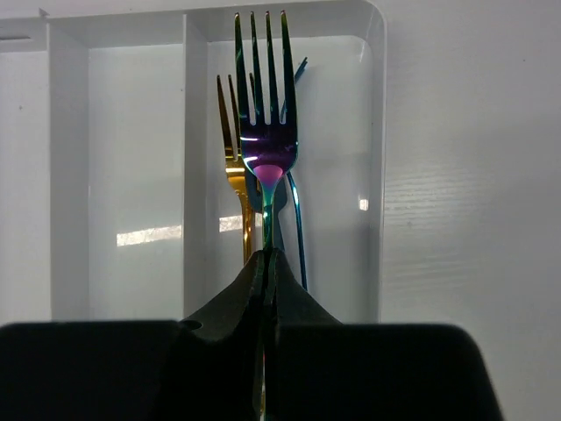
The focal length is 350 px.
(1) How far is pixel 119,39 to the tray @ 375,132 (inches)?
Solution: 6.6
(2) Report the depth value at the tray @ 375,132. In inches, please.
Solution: 7.8
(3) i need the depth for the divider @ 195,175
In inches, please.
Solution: 8.4
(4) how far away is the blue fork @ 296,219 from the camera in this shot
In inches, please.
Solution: 8.2
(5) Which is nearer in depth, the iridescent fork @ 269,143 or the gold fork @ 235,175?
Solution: iridescent fork
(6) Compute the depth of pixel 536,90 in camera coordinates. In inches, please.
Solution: 7.7
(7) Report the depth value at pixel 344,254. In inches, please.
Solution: 8.2
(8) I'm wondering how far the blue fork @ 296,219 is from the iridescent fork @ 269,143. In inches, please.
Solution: 2.8
